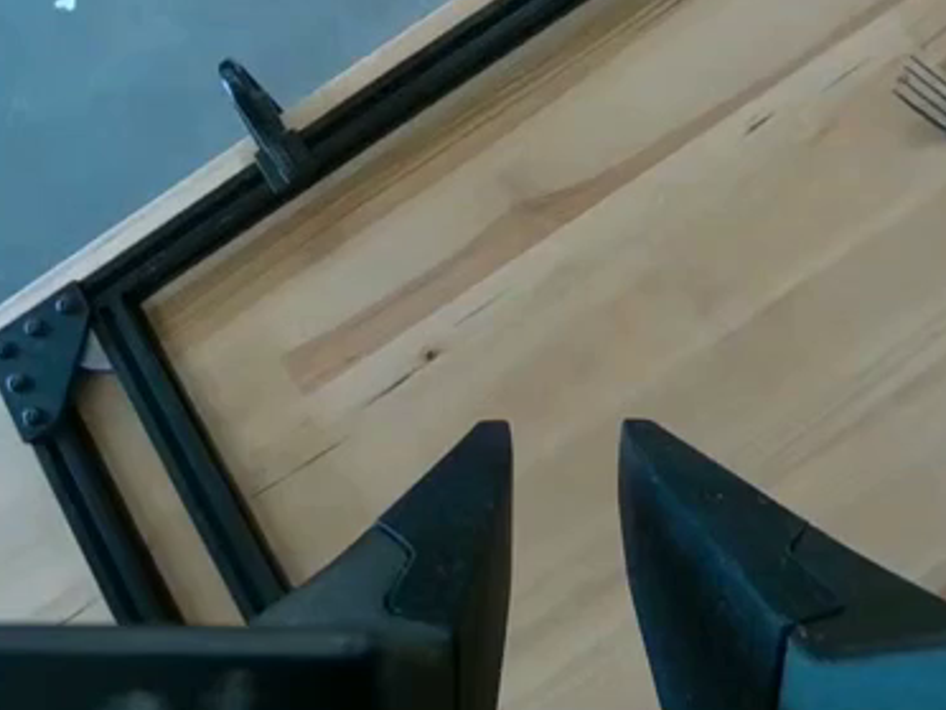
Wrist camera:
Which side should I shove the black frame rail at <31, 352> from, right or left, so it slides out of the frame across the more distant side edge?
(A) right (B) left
B
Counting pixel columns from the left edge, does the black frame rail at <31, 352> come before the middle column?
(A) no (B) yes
B
